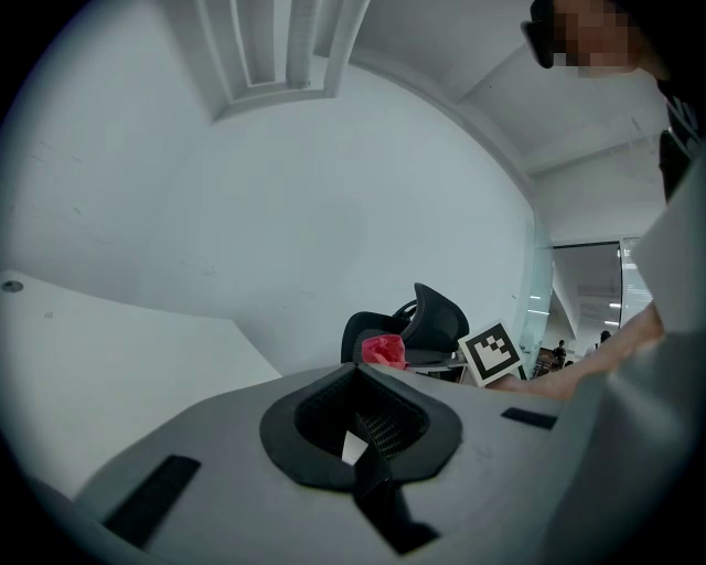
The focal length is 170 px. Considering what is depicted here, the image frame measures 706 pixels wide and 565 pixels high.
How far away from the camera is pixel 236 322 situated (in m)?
0.57

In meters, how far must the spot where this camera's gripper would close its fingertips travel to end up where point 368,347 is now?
0.16

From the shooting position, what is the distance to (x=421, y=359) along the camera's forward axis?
1.506ft

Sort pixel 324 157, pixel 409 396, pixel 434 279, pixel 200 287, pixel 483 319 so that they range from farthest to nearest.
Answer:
pixel 483 319 → pixel 434 279 → pixel 324 157 → pixel 200 287 → pixel 409 396

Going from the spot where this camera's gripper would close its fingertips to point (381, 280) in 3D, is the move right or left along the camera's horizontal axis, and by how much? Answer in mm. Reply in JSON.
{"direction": "right", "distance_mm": 110}

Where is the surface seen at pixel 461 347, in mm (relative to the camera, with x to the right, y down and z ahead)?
(133, 81, 179)

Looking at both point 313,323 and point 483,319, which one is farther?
point 483,319

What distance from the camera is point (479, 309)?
0.93 meters

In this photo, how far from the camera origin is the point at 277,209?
2.005 feet

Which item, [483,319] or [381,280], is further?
[483,319]

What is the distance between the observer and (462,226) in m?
0.88

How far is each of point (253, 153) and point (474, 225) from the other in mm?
1302

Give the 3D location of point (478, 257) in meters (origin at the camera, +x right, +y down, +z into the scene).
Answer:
(0.792, -0.156, 0.922)

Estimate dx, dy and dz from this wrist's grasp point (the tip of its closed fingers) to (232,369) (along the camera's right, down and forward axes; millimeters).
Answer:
(-278, 139, 184)

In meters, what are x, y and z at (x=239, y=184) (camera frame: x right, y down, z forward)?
(-0.484, -0.410, 0.562)

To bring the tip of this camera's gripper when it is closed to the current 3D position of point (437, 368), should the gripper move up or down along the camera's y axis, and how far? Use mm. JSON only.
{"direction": "down", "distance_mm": 66}

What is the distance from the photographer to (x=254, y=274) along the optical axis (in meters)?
0.59

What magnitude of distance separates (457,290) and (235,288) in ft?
3.60

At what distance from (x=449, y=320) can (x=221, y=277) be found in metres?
0.84

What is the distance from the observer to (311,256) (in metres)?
0.65

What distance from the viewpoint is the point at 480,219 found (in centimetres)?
93.7

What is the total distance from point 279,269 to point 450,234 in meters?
0.90

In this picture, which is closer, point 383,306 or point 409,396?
point 409,396

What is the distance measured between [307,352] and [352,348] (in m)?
0.41

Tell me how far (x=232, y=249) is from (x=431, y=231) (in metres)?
0.94

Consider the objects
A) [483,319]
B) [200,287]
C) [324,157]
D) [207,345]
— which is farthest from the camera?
[483,319]

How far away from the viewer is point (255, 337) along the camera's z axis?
0.59 m
